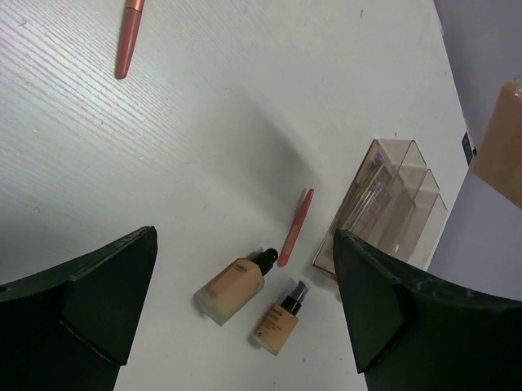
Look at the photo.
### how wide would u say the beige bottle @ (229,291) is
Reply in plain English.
I'd put it at 0.042 metres.

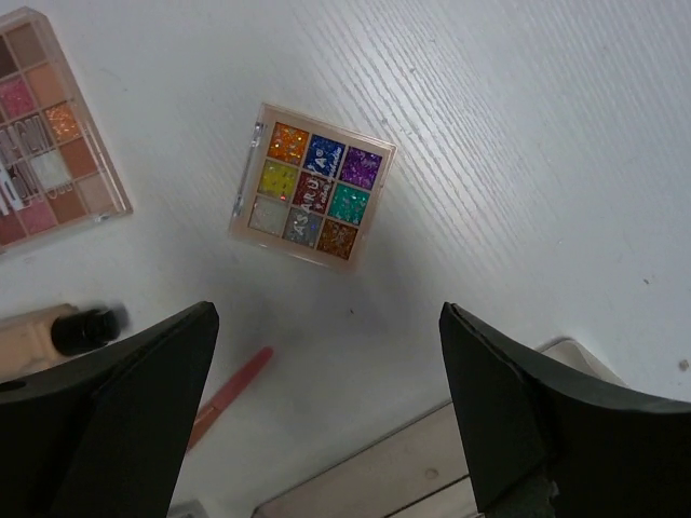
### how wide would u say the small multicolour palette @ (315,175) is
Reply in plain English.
I'd put it at 0.071 metres.

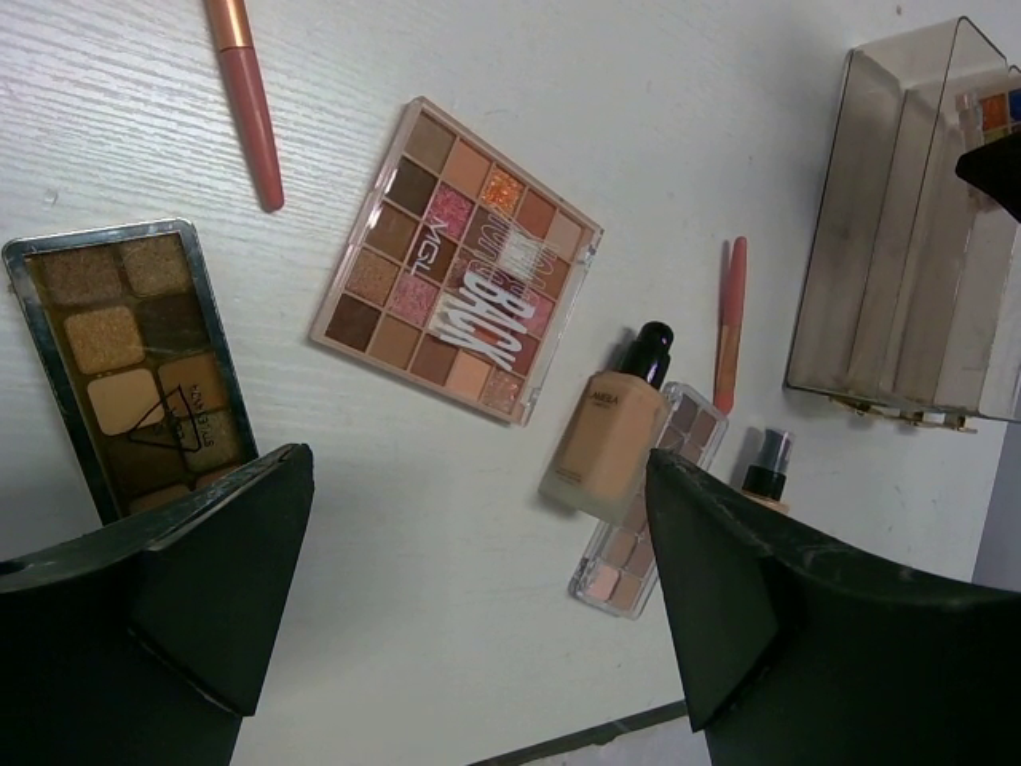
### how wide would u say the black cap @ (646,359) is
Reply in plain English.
I'd put it at 0.021 metres.

